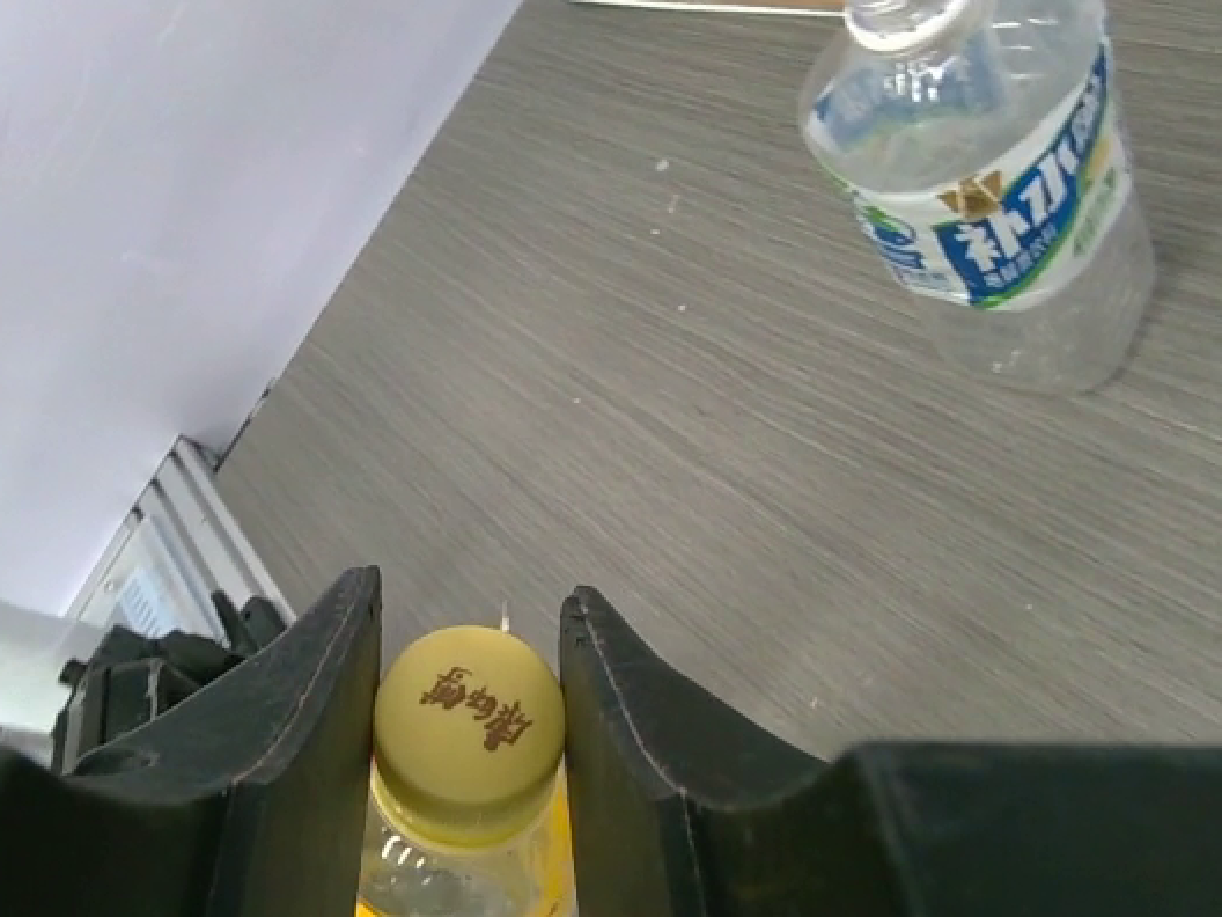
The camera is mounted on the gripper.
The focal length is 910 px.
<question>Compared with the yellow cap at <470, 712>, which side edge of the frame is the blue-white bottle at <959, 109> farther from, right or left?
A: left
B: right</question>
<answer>A</answer>
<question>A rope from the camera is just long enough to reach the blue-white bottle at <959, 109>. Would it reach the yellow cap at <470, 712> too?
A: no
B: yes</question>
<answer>B</answer>
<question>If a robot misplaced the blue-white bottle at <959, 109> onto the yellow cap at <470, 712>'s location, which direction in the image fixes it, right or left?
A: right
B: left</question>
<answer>A</answer>
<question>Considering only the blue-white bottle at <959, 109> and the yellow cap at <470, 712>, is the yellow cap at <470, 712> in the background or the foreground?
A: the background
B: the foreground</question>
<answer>B</answer>
